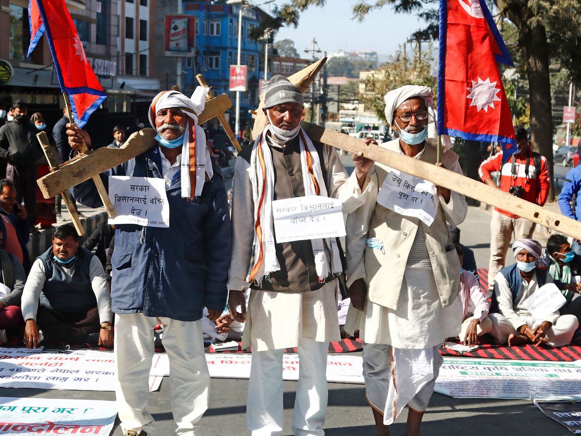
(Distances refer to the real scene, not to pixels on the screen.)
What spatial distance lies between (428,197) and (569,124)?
154 feet

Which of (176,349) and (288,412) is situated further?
(288,412)

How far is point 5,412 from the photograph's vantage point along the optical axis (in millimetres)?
4805

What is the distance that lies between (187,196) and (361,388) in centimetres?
228

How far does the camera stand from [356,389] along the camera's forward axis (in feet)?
18.4

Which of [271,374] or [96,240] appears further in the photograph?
[96,240]

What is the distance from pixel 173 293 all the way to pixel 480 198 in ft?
5.58

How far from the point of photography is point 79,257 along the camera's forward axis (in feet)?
21.3

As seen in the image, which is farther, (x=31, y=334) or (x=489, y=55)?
(x=31, y=334)

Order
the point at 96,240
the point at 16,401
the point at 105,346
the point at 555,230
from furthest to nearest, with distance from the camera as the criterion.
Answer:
the point at 96,240 > the point at 105,346 > the point at 16,401 > the point at 555,230

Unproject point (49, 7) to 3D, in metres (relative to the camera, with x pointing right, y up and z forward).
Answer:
(-1.42, 1.24, 4.60)

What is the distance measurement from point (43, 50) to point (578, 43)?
20554mm

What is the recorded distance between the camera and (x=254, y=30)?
21.3 metres

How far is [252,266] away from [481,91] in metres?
1.65

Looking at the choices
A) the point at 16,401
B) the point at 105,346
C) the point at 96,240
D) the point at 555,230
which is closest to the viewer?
the point at 555,230

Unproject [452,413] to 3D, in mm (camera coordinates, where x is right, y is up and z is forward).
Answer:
(1077, -1295, 5189)

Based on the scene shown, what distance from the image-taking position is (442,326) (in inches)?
171

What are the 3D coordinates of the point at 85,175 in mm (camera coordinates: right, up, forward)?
(-1039, 216, 3962)

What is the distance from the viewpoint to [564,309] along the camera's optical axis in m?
7.40

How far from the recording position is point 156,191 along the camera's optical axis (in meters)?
4.13

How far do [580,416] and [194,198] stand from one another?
2.90 metres

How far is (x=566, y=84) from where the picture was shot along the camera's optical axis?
23.4 meters

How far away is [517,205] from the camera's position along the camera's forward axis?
4114 mm
